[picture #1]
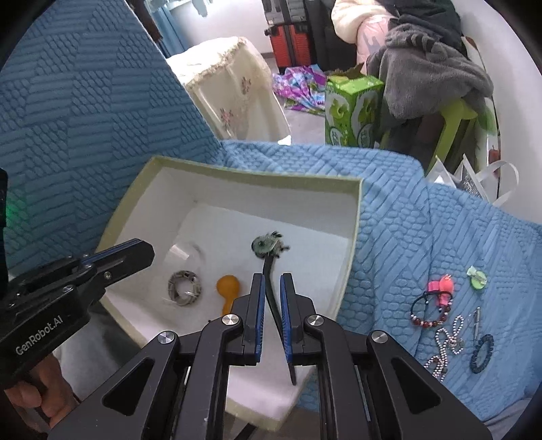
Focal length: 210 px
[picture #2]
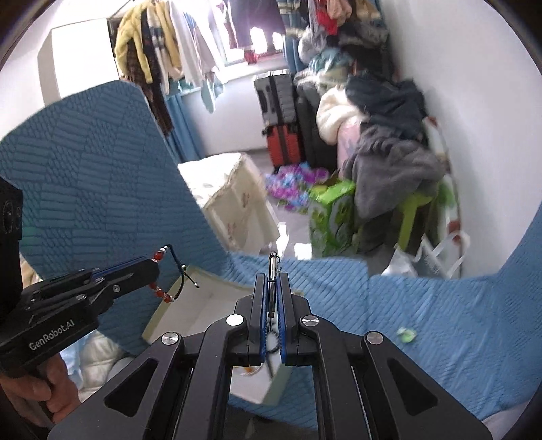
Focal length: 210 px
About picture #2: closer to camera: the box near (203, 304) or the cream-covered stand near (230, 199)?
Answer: Closer: the box
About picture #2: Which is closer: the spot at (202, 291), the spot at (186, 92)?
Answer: That's the spot at (202, 291).
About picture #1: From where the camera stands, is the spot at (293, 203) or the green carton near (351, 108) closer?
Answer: Going with the spot at (293, 203).
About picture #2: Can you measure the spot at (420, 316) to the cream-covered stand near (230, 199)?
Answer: I get 600 millimetres.
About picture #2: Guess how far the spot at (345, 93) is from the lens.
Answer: Roughly 800 millimetres.
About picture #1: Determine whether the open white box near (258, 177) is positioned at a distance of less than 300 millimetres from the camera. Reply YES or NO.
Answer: YES
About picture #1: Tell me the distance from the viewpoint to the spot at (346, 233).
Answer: Somewhere near 215 millimetres.
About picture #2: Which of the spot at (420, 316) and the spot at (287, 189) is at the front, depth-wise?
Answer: The spot at (420, 316) is nearer the lens.
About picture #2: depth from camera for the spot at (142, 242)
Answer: Close to 317 millimetres.
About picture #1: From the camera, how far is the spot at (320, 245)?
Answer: 229 millimetres or so.
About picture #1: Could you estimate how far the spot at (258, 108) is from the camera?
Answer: It's 577 millimetres away.
